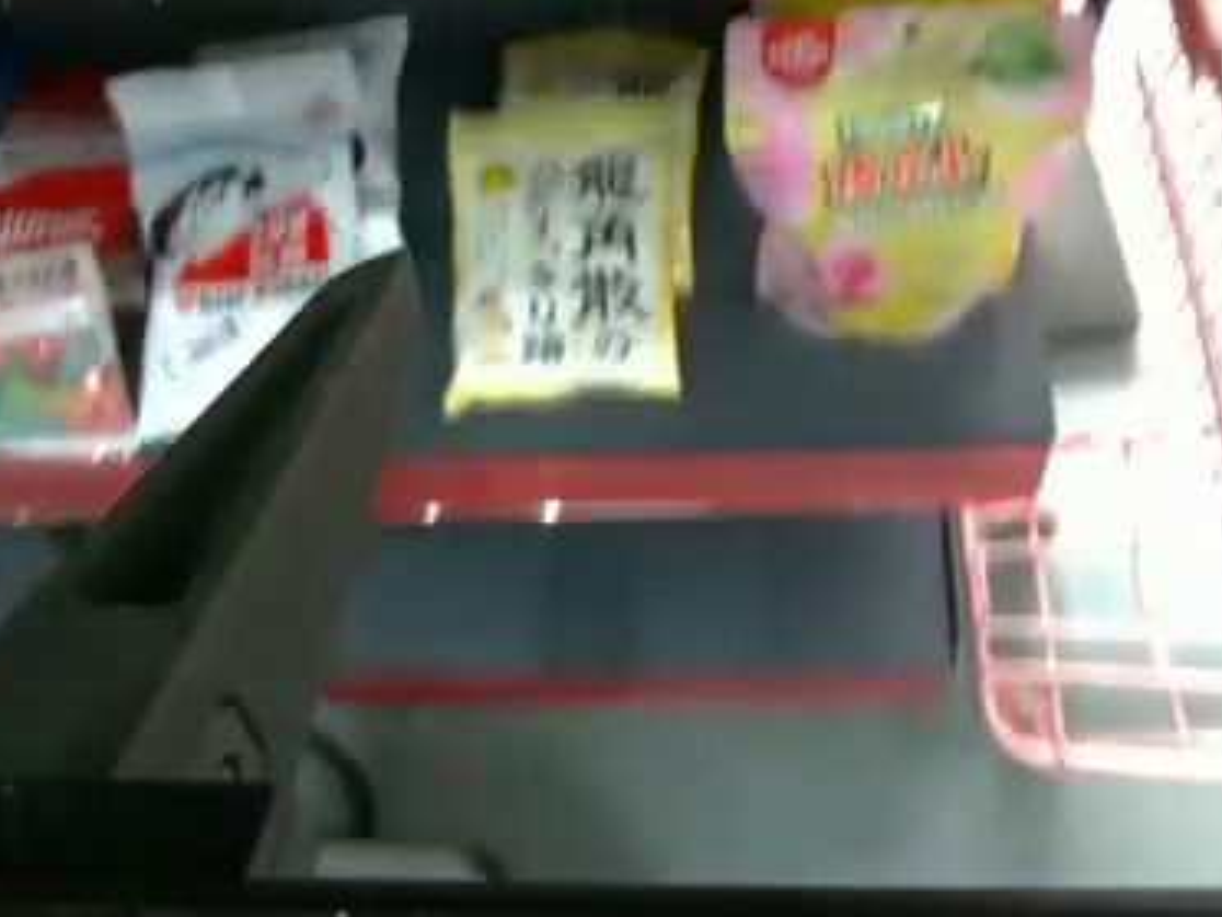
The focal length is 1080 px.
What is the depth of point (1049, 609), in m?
1.033
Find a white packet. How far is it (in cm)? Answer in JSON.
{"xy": [241, 126], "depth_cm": 62.6}
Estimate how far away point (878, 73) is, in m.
0.488
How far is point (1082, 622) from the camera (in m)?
1.035
